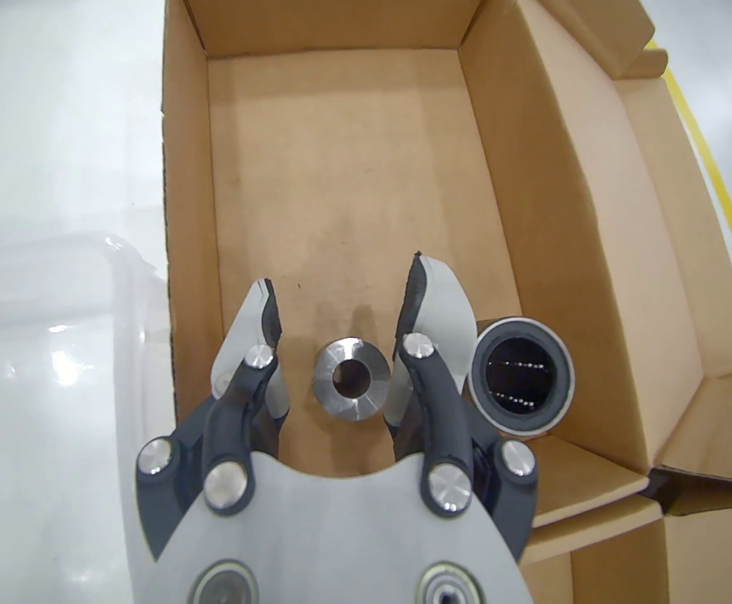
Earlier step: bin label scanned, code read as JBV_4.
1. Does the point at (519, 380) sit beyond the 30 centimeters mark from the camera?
no
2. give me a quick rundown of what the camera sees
A two-fingered gripper is reaching down into an open cardboard box, with a shiny round metal part that has a central hole sitting between its fingers. A round dark-centred piece with a pale rim is just right of the right finger. There's a clear plastic container on the left and more cardboard on the right.
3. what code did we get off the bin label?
The bin label code was JBV_4.
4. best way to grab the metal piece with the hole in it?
Close both fingers evenly on its outer sides.
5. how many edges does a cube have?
12 edges
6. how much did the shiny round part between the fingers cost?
Can't tell its price from a photo.
